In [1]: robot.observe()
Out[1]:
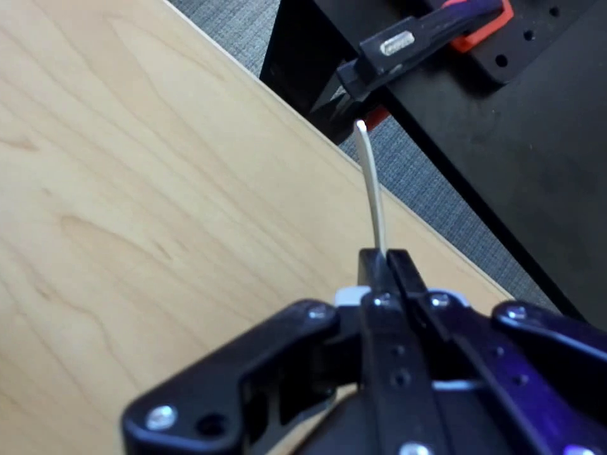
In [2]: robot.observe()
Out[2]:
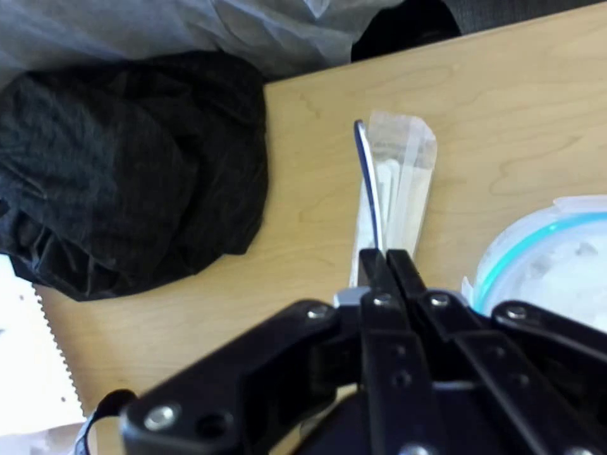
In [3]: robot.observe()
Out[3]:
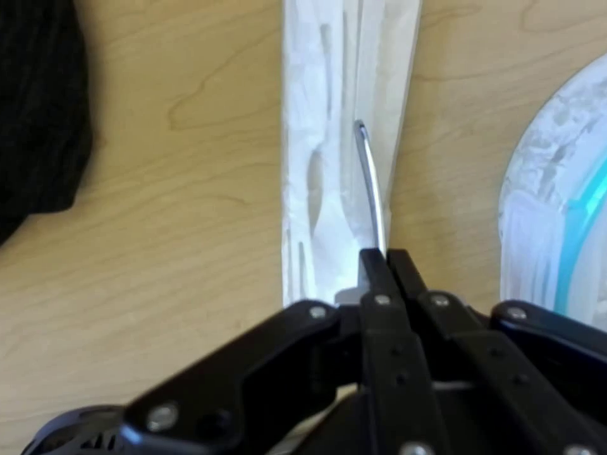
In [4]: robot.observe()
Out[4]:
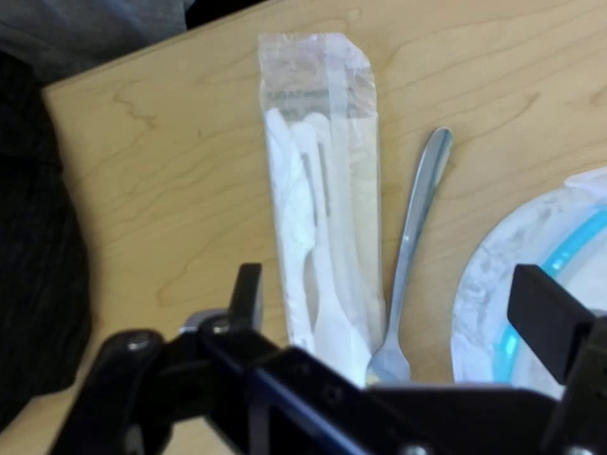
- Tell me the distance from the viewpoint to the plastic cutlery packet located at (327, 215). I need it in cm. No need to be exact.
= 24
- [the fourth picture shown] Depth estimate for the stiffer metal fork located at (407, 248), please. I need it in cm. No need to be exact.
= 25
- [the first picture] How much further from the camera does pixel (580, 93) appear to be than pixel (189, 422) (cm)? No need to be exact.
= 20
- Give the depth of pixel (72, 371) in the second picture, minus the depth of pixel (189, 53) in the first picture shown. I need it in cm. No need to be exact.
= 28
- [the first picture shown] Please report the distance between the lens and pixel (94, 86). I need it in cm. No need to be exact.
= 19
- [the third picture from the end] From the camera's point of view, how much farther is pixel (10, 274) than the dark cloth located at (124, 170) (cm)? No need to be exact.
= 14
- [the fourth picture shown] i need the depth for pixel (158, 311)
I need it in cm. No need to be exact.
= 24
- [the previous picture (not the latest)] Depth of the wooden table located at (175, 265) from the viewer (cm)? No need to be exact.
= 24
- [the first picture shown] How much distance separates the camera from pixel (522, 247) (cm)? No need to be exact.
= 26
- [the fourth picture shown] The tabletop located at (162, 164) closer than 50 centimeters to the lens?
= Yes.
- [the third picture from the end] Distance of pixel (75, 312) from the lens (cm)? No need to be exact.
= 47
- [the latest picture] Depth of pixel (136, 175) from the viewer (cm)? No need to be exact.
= 23
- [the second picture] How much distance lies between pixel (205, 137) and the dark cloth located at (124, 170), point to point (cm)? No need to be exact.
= 6
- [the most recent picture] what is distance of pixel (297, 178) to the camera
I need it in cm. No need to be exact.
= 23
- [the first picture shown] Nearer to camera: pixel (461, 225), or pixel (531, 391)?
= pixel (531, 391)
